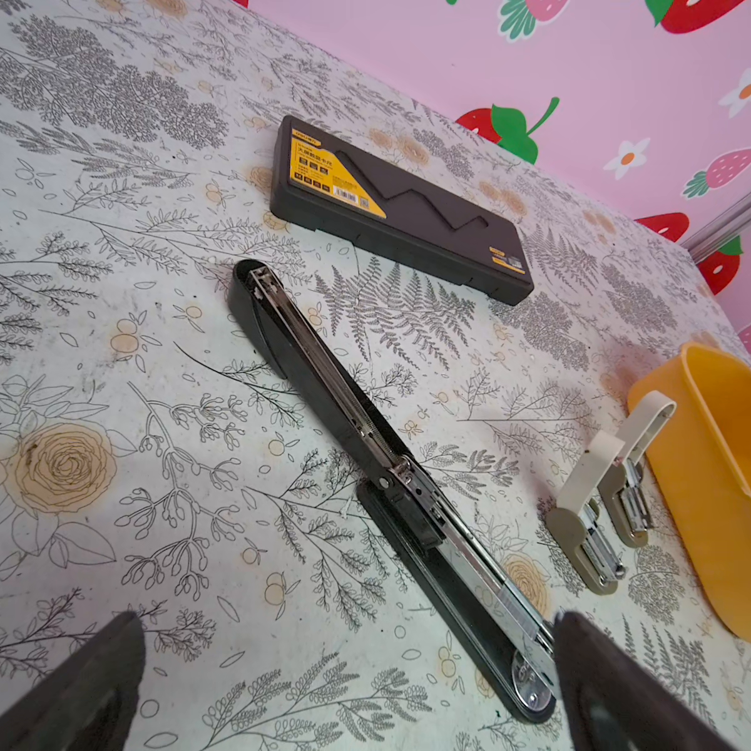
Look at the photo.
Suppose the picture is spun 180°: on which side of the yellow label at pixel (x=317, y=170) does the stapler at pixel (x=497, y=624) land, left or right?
Left
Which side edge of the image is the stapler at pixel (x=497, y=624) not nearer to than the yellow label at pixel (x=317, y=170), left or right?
Left
